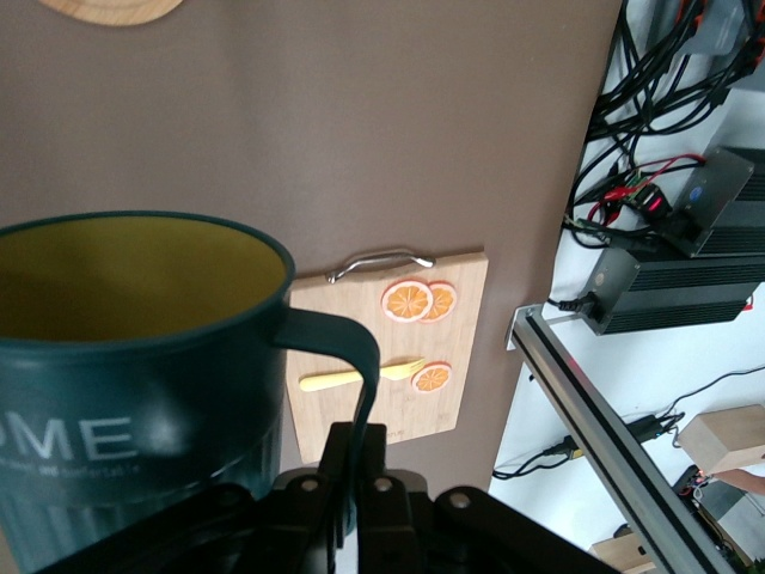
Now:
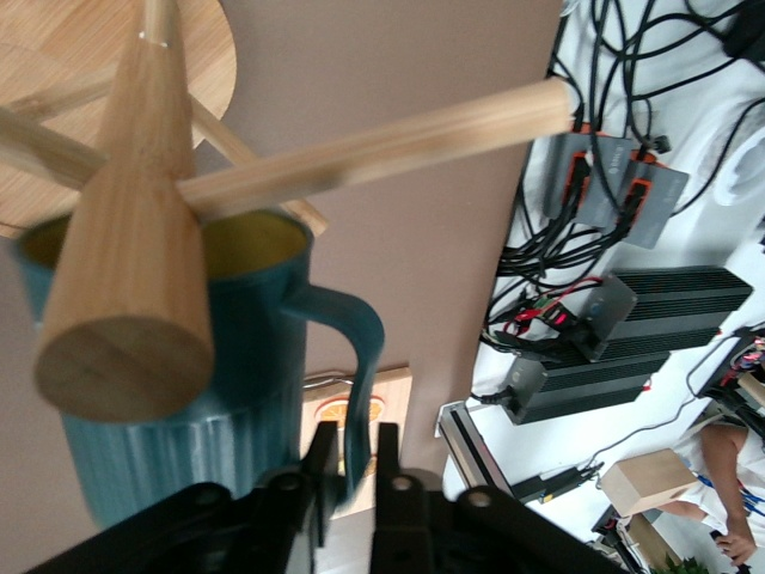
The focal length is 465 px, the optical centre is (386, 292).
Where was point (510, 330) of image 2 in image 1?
[597, 218]
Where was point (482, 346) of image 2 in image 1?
[564, 235]
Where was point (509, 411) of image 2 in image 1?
[591, 320]
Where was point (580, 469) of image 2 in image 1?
[658, 417]
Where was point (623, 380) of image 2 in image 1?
[724, 288]
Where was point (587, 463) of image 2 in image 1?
[666, 411]
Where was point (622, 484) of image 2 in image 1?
[705, 439]
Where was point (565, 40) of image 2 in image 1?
out of view
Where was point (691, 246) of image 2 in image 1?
out of view
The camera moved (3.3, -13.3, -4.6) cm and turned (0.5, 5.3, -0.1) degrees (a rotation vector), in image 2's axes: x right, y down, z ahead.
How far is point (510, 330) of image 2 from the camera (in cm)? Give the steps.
In image 1: (597, 218)
Lens distortion: small
With the camera's turn undone = (597, 218) rotated by (-0.5, -5.3, 0.1) degrees = (547, 225)
Parallax in y = 225 - 330 = -105 px
Pixels from centre = 225 - 292 = -67 px
Depth = (focal length * move down - pixels from centre * move ahead) / parallax = (465 * (-13.3) - (-67) * (-4.6)) / (-105) = (-6184.5 - 308.2) / (-105) = -6492.7 / (-105) = 61.8 cm
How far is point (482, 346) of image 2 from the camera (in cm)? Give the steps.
In image 1: (564, 235)
Lens distortion: small
With the camera's turn undone = (564, 235) rotated by (-0.5, -5.3, 0.1) degrees = (516, 241)
Parallax in y = 241 - 346 = -105 px
Pixels from centre = 241 - 292 = -51 px
Depth = (focal length * move down - pixels from centre * move ahead) / parallax = (465 * (-13.3) - (-51) * (-4.6)) / (-105) = (-6184.5 - 234.6) / (-105) = -6419.1 / (-105) = 61.1 cm
